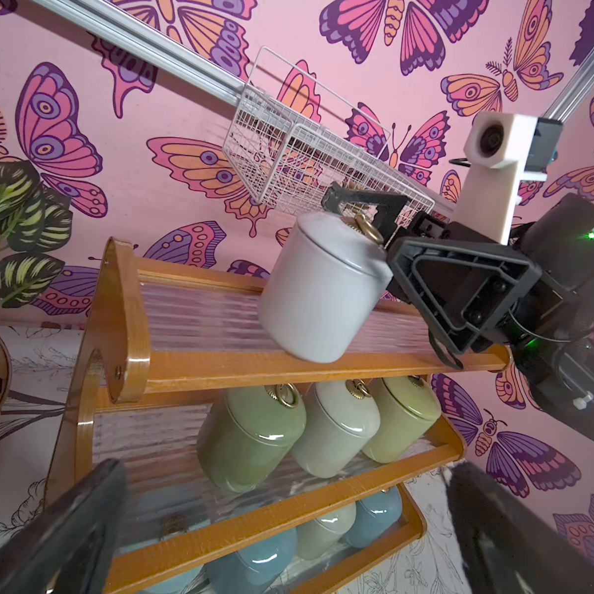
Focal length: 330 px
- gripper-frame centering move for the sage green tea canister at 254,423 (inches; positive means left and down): (1.1, 4.3)
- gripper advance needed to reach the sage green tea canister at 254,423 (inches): 4.7
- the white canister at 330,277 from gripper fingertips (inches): 4.9
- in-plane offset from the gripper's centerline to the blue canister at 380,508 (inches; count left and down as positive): (-4.5, 13.0)
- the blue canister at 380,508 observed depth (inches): 16.4
